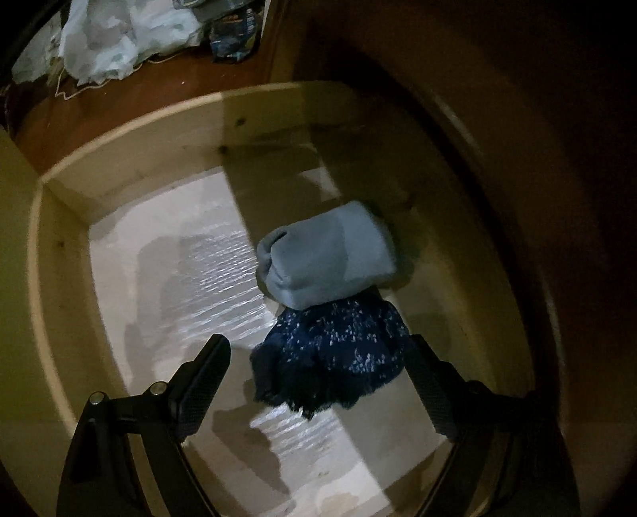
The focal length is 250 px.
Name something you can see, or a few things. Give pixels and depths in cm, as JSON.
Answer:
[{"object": "open pale wooden drawer", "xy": [131, 159], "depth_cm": 11.5}, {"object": "folded light blue garment", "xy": [327, 255], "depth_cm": 13.7}]

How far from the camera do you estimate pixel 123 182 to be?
0.413 feet

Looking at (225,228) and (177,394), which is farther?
(225,228)

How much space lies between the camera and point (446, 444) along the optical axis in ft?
0.555

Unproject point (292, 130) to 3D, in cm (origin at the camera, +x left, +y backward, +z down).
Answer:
(2.1, -17.9, -11.6)

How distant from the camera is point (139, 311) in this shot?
136 millimetres

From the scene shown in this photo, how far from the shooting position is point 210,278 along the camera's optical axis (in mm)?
157

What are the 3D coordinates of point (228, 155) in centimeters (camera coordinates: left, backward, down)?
(7.1, -17.1, -9.1)

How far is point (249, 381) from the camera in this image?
0.147m

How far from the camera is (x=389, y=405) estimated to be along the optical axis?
6.56 inches

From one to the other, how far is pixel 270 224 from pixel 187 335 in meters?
0.100

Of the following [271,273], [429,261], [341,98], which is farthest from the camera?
[429,261]

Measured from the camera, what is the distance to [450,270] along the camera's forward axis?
0.201 metres

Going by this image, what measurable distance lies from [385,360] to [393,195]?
0.151 m

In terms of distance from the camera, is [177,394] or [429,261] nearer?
[177,394]

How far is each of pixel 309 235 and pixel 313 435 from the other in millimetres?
138

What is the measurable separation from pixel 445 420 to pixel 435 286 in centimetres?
16.0

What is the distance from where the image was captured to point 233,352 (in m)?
0.149
